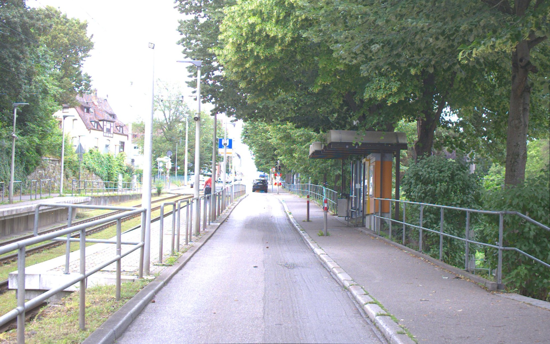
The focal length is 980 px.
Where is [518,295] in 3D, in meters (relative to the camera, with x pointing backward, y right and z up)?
(-12.64, 3.16, -1.62)

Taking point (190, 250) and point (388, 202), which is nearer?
point (190, 250)

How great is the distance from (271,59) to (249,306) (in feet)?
40.9

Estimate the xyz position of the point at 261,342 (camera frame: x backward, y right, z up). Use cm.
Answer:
(-856, -10, -151)

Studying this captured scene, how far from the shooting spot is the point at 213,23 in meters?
31.9

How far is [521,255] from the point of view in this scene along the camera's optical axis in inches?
514

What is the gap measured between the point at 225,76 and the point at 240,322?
21.1 metres

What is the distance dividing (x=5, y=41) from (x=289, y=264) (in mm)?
30950

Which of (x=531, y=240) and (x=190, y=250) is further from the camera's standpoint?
(x=190, y=250)

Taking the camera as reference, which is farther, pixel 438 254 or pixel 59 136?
pixel 59 136

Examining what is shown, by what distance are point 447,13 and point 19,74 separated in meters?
34.1

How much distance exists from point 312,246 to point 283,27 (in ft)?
16.4

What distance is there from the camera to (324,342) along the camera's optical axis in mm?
8650

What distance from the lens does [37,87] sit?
45299 mm

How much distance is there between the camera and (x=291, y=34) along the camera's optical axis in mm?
22076

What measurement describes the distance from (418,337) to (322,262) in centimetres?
929

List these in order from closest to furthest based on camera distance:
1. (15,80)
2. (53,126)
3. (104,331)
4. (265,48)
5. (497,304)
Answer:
1. (104,331)
2. (497,304)
3. (265,48)
4. (15,80)
5. (53,126)

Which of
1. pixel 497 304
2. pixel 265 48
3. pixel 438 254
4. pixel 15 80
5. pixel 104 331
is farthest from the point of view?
pixel 15 80

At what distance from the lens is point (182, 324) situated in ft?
31.5

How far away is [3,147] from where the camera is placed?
4605 cm

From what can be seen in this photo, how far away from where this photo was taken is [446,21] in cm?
1425

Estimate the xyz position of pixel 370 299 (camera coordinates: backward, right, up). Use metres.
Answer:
(-11.38, 1.13, -1.51)

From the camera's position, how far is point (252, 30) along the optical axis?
74.6 ft
